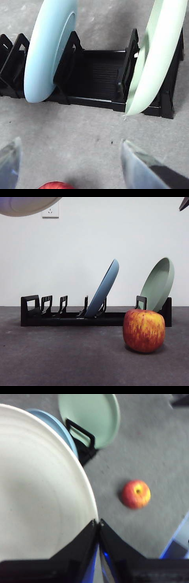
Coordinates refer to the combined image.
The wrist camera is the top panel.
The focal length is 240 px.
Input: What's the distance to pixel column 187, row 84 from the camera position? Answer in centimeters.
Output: 38.8 cm
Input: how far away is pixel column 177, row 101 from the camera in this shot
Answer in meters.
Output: 0.379 m
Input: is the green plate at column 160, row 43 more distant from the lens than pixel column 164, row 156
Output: No
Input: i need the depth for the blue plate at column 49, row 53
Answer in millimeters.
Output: 312 mm
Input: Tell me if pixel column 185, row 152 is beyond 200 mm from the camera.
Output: Yes
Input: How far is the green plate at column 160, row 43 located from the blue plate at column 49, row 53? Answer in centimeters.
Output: 14.3 cm
